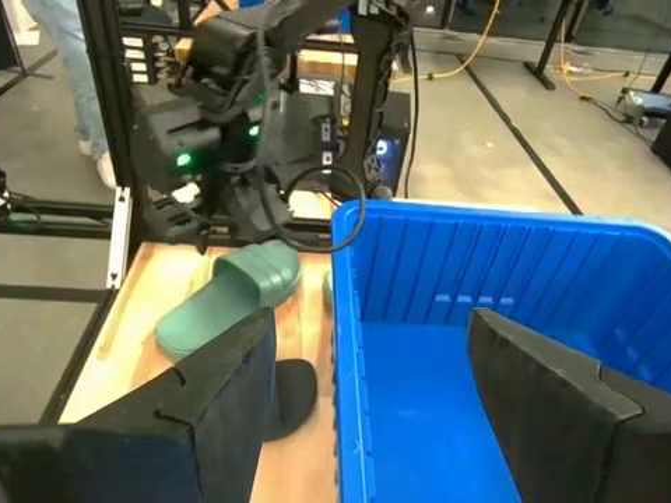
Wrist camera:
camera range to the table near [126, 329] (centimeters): 62
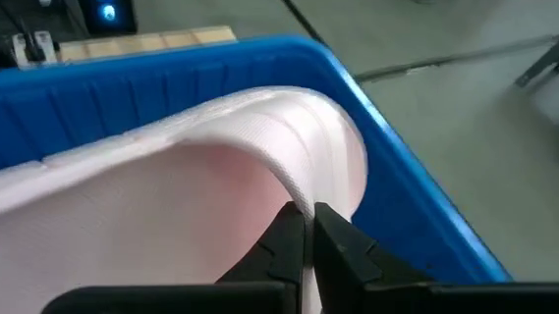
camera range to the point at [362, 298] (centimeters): 6
